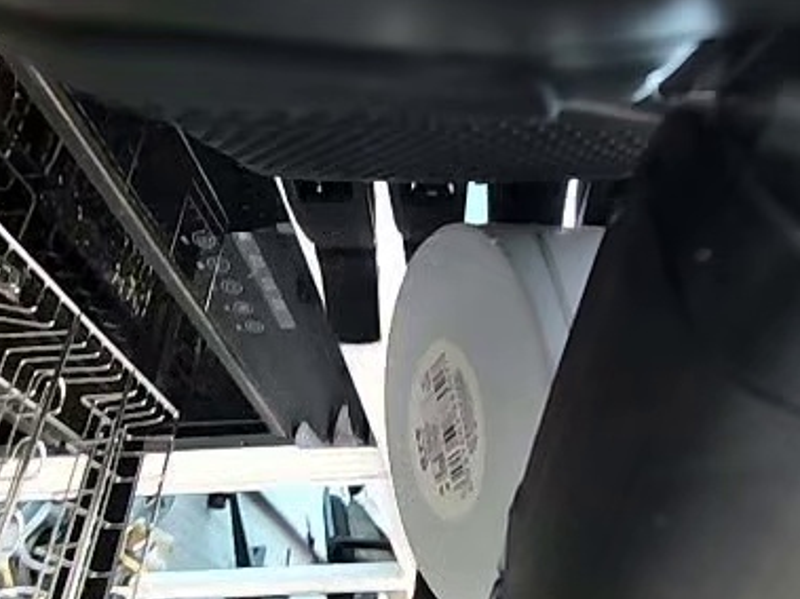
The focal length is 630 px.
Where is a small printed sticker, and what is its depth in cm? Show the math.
Pixel: (442, 401)
Endpoints: (441, 342), (452, 517)
Size in the image = sqrt((452 - 441)^2 + (517 - 342)^2) = 175 px
Physical size: about 2.9 cm
Distance = focal length * physical size / size in the image = 630 * 2.9 / 175 = 10.4 cm
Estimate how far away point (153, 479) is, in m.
0.67
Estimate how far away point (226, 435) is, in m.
0.71
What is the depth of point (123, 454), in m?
0.67
